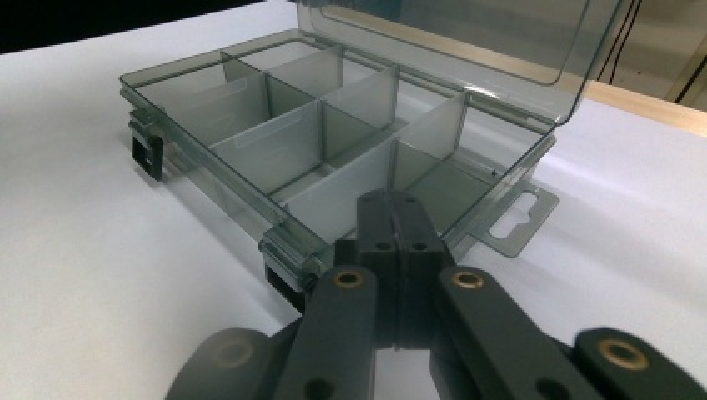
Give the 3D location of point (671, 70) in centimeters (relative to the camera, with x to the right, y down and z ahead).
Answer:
(95.9, -38.8, 108.5)

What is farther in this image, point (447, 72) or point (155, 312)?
point (447, 72)

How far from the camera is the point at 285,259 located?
0.403 ft

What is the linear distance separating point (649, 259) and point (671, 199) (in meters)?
0.056

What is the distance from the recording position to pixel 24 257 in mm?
157

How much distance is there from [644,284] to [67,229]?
0.261 metres

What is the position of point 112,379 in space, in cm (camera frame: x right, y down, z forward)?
(-8.0, 6.0, 12.0)

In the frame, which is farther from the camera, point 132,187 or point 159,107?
point 132,187

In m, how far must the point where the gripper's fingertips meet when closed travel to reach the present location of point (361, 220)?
0.024

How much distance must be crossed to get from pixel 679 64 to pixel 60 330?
1492mm

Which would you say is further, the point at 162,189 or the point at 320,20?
the point at 320,20

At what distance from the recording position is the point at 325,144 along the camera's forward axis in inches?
7.83

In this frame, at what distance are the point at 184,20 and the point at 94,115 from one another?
21.9cm

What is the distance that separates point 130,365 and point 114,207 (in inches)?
3.56

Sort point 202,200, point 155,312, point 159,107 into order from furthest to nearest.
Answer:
point 202,200 > point 159,107 > point 155,312

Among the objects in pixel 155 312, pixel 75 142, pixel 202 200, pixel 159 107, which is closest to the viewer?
pixel 155 312

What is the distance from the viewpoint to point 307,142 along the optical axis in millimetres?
192

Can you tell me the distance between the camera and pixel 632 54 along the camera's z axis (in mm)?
1127

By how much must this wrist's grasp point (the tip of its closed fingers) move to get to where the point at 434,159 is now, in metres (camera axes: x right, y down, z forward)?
(0.024, -0.023, 0.034)

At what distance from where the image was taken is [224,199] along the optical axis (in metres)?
0.165

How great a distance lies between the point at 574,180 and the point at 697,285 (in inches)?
2.88

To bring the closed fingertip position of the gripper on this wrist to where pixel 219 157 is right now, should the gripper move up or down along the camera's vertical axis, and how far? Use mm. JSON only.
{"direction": "up", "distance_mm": 23}

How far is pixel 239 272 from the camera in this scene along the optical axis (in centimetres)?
15.4

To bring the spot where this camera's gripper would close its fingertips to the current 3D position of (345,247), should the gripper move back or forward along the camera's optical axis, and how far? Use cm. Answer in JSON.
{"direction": "back", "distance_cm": 2.6}

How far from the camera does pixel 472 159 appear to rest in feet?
0.690

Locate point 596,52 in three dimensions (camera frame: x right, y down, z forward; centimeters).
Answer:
(10.0, -6.0, 14.7)

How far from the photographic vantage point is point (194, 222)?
17.5 centimetres
